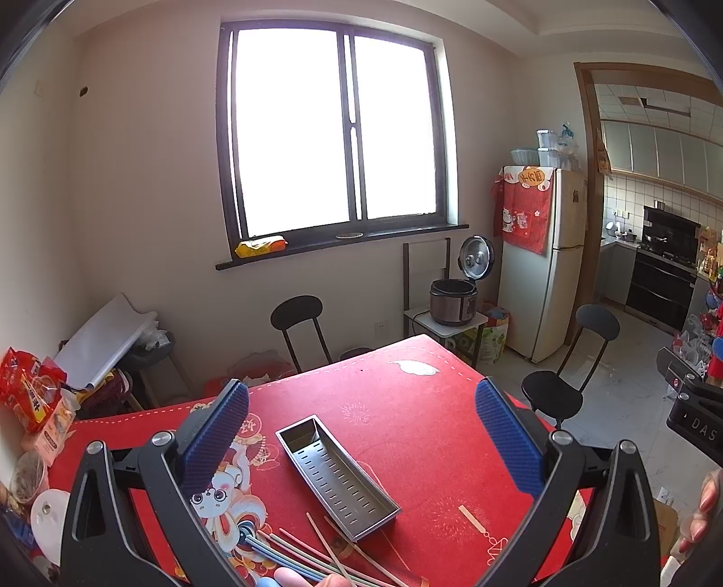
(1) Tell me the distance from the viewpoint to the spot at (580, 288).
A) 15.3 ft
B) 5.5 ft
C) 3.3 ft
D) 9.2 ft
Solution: B
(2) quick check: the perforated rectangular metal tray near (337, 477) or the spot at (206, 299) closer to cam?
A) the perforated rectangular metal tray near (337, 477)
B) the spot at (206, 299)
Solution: A
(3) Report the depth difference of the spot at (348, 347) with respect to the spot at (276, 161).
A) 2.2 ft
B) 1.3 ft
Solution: B
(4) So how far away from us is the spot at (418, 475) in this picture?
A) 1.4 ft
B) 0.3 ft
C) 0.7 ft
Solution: A
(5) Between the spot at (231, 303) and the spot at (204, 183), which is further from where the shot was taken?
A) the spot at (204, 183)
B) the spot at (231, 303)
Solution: B
